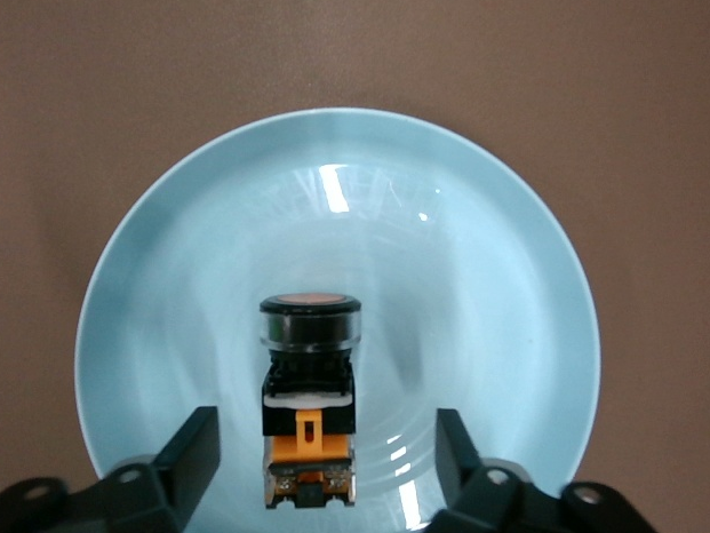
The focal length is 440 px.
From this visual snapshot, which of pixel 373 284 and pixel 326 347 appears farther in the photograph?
pixel 373 284

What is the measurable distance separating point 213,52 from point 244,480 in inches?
6.54

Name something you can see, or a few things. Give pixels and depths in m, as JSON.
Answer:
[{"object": "orange switch", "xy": [309, 380], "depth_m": 0.138}, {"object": "blue plate", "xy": [465, 278], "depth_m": 0.174}]

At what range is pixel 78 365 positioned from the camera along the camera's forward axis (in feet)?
0.49

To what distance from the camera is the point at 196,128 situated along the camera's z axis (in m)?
0.17

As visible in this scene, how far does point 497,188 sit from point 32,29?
182 millimetres

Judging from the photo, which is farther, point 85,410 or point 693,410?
point 693,410

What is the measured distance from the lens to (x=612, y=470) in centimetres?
18.7

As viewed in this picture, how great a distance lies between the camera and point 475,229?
172 millimetres

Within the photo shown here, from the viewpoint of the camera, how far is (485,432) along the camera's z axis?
177 mm

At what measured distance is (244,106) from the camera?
17.0 centimetres

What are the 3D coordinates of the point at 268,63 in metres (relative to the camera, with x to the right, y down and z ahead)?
(-0.033, -0.078, 0.170)

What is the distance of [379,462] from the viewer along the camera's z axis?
176mm

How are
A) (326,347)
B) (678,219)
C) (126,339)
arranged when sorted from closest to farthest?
(326,347) < (126,339) < (678,219)

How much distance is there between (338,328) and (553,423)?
96 millimetres

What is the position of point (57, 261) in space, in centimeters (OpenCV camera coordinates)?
(-11.4, -0.2, 16.8)

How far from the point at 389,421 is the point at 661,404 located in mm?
118

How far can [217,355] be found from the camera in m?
0.17
